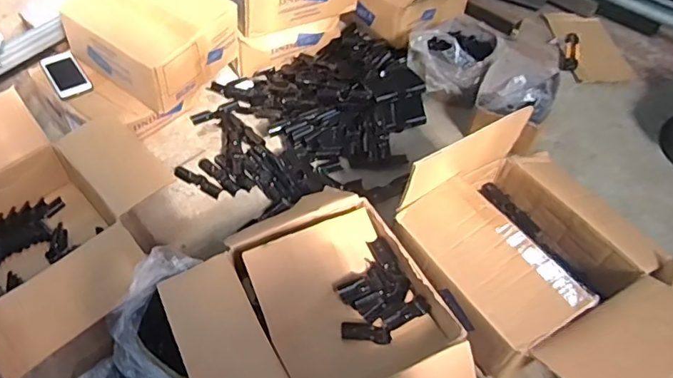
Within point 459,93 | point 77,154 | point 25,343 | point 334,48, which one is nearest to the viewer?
point 25,343

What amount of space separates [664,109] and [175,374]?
50.74 inches

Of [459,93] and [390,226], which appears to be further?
[459,93]

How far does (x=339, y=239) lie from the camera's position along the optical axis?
956mm

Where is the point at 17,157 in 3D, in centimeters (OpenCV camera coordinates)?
(-66.4, -6.6, 101.1)

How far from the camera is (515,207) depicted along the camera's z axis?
43.32 inches

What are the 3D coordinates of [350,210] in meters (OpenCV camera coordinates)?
(0.021, 0.042, 0.989)

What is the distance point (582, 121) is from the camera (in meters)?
1.341

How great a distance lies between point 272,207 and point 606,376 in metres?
0.658

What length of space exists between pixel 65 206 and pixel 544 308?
0.946 meters

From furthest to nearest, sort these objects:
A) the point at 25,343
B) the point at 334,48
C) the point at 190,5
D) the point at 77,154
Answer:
the point at 334,48 > the point at 190,5 > the point at 77,154 > the point at 25,343

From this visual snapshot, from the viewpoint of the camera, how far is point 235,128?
50.06 inches

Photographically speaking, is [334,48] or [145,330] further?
[334,48]

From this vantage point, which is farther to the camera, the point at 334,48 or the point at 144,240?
the point at 334,48

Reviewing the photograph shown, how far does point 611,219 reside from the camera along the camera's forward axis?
101.7 cm

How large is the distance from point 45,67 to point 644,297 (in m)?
1.271

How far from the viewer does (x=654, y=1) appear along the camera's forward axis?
63.11 inches

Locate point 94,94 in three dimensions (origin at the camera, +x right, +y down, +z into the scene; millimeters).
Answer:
(-559, -219, 1154)

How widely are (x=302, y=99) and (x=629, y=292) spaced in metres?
0.767

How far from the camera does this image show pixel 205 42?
1.150m

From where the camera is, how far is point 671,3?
1.618 metres

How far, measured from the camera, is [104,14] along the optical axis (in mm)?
1132

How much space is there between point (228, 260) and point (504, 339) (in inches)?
18.05
